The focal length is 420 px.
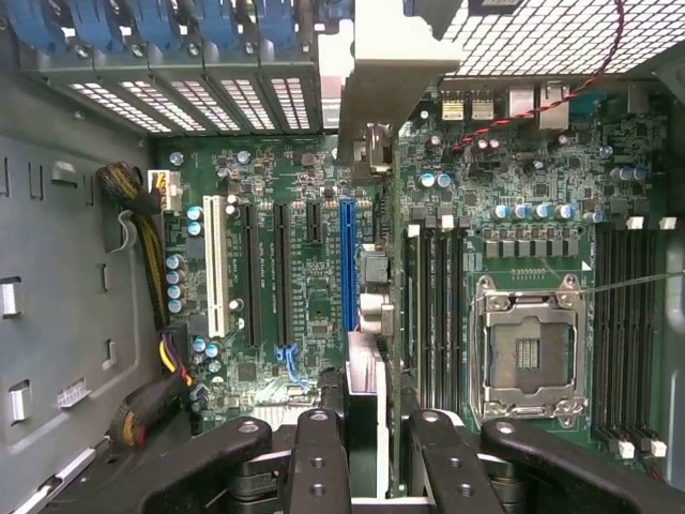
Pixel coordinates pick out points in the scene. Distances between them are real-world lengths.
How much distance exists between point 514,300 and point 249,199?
17.8 centimetres

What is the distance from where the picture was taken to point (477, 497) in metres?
0.073

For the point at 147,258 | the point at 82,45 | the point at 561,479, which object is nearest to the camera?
the point at 561,479

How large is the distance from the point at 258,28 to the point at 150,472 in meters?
0.140

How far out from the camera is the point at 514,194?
0.869 ft

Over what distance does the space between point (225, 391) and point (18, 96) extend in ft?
0.624

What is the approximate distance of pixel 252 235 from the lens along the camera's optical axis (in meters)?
0.260

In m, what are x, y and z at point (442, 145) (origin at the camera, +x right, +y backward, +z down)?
(0.063, -0.260, -0.073)

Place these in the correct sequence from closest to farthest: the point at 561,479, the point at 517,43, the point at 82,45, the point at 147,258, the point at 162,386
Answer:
the point at 561,479
the point at 82,45
the point at 517,43
the point at 162,386
the point at 147,258

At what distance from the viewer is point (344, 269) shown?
26.0 cm

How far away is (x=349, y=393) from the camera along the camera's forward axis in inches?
4.68

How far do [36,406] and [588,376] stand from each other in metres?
0.301

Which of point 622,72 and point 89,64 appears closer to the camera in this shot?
point 89,64

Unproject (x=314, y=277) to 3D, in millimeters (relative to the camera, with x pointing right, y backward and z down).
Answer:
(-17, -266, 10)

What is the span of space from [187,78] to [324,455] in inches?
5.78

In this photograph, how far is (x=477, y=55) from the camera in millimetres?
199

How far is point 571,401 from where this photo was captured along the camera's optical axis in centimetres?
27.2

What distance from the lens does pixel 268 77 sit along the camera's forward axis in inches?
6.57

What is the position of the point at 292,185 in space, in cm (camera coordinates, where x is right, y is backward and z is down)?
(-3.0, -26.2, -4.8)

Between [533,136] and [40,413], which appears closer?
[40,413]

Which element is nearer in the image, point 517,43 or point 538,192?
point 517,43

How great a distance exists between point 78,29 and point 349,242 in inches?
6.53

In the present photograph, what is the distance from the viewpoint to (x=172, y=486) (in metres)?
0.080
